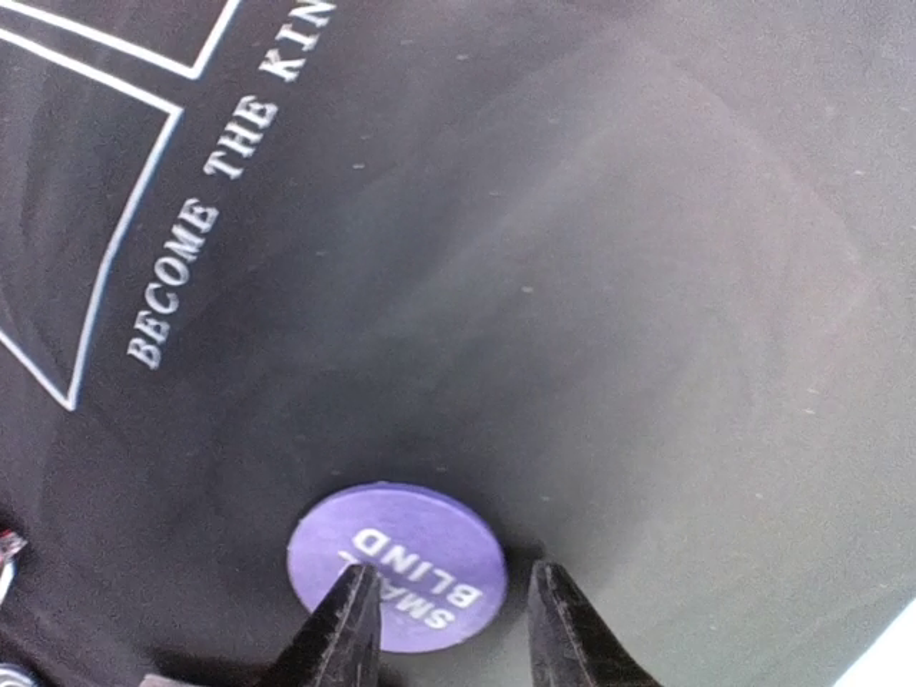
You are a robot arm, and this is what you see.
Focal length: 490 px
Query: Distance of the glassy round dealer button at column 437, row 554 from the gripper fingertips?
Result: 1.1 cm.
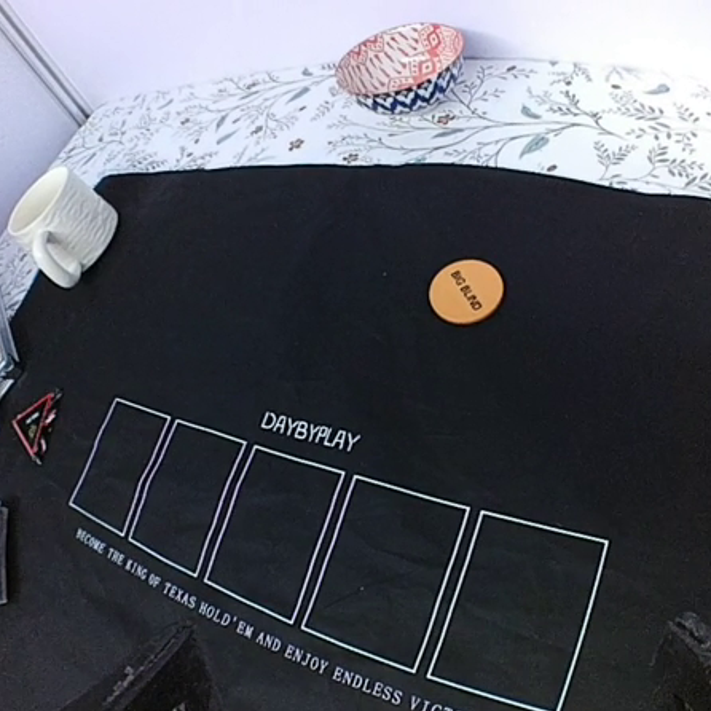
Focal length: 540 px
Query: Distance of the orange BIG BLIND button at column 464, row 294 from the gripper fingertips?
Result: 27.8 cm.
